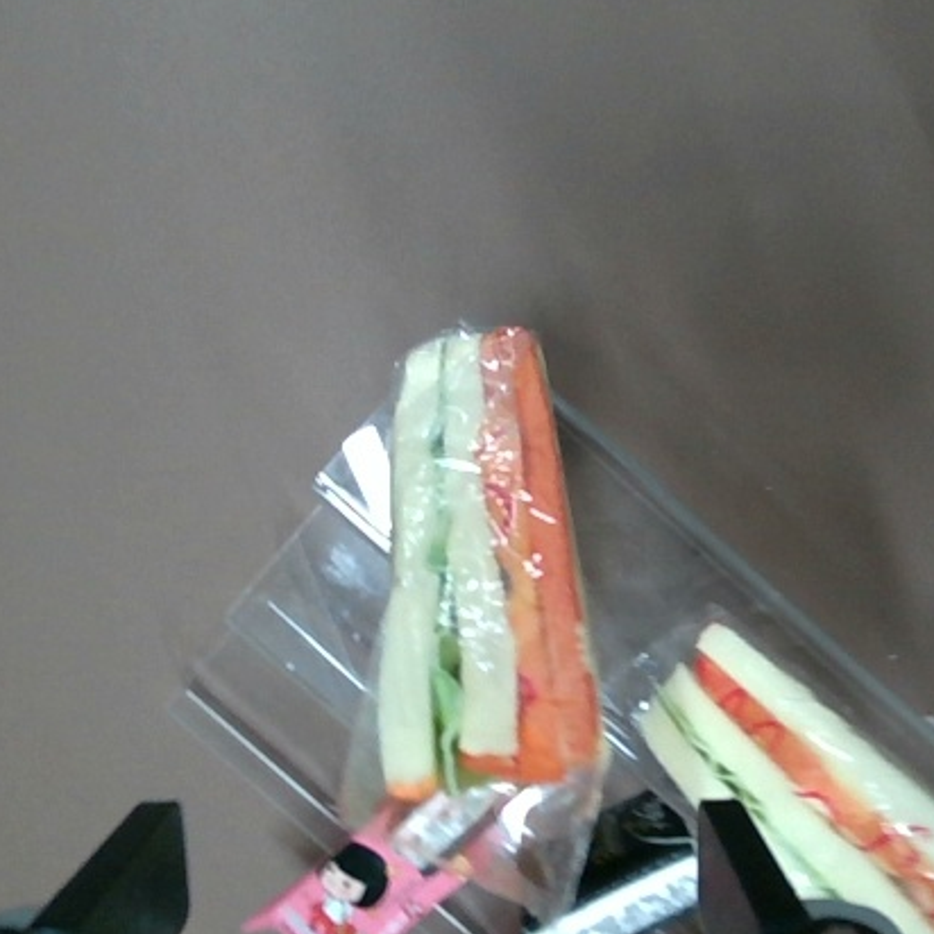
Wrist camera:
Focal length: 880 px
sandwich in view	yes
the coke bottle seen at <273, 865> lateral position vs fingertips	coke bottle not found
